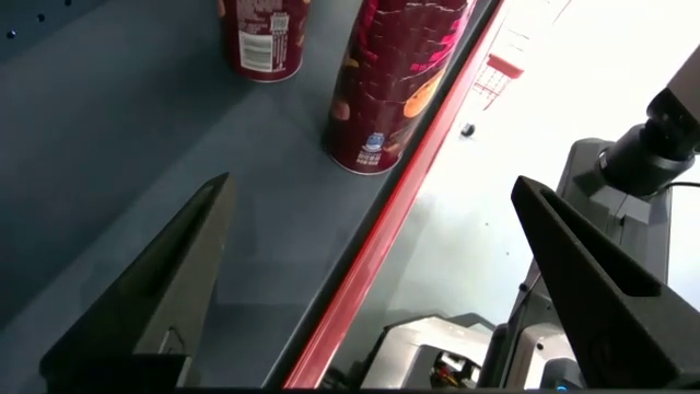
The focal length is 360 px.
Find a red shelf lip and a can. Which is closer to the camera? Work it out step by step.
Red shelf lip: at (336, 321), depth ≈ 22.7 cm
Can: at (407, 31), depth ≈ 17.6 cm
Comparison: 17.6 < 22.7
Answer: can
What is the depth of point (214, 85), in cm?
29.2
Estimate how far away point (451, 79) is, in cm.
34.2
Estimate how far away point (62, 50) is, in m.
0.284
